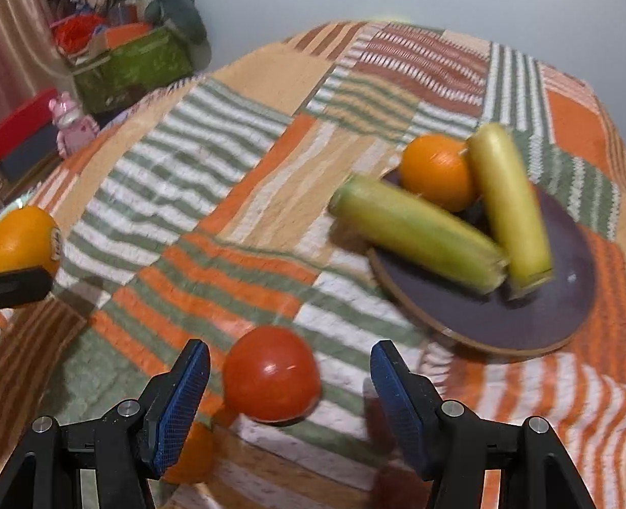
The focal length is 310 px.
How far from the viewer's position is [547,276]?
15.3cm

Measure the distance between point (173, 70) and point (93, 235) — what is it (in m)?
1.392

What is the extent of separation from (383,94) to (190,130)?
0.757ft

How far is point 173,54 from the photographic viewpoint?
1164mm

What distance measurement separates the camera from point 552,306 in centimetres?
16.3

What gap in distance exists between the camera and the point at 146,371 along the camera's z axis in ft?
0.509

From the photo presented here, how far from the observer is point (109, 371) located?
145 mm

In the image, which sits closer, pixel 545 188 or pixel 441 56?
pixel 545 188

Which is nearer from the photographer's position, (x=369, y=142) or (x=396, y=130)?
(x=369, y=142)

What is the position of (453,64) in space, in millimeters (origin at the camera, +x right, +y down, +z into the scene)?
(214, -282, 371)

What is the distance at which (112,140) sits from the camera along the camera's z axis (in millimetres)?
266

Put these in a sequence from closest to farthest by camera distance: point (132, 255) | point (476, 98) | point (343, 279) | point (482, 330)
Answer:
point (482, 330)
point (343, 279)
point (132, 255)
point (476, 98)

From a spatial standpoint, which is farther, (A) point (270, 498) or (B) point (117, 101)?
(B) point (117, 101)

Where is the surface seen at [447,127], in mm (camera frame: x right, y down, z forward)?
(163, -153, 332)

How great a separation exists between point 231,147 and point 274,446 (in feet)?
0.876

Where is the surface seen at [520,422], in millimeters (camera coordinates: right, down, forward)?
(115, 88, 124)

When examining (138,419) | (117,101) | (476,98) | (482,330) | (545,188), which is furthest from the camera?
(117,101)

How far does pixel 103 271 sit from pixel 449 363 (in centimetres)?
25.1

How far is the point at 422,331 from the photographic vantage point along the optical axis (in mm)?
173

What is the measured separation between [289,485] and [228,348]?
0.081 metres

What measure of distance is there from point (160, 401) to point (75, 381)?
0.118 metres

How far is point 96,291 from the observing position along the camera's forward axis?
18.3cm

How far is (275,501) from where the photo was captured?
0.108 meters
